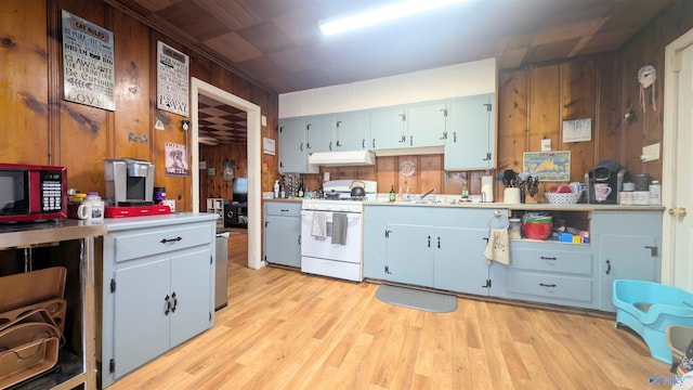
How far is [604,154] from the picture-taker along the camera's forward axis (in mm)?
2652

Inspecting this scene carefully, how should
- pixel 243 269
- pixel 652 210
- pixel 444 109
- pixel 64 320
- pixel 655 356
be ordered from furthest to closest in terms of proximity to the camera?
pixel 243 269
pixel 444 109
pixel 652 210
pixel 655 356
pixel 64 320

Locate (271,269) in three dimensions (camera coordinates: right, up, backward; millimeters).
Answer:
(-1036, -1021, -3459)

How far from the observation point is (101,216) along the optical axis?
4.93ft

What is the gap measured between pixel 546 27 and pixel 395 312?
2.86 metres

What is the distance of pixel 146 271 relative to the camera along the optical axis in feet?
4.96

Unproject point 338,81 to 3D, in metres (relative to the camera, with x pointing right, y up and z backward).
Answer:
(-0.11, 1.53, -3.39)

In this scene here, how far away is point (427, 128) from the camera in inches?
117

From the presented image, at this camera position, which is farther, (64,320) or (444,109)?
(444,109)

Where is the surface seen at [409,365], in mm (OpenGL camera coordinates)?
(397, -1069, -1575)

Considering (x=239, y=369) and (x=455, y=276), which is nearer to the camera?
(x=239, y=369)

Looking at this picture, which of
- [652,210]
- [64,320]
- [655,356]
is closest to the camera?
[64,320]

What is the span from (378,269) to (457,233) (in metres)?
0.95

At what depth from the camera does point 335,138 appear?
346 centimetres

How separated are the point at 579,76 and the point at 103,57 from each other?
443 cm

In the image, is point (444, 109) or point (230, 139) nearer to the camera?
point (444, 109)

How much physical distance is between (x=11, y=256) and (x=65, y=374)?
81 cm

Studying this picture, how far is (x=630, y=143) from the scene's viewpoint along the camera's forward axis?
2408 millimetres

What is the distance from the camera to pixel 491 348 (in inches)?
68.7

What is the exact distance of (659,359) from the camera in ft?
5.30

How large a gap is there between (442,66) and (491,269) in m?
2.29

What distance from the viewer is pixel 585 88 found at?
270 centimetres

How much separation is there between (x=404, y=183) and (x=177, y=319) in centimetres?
273
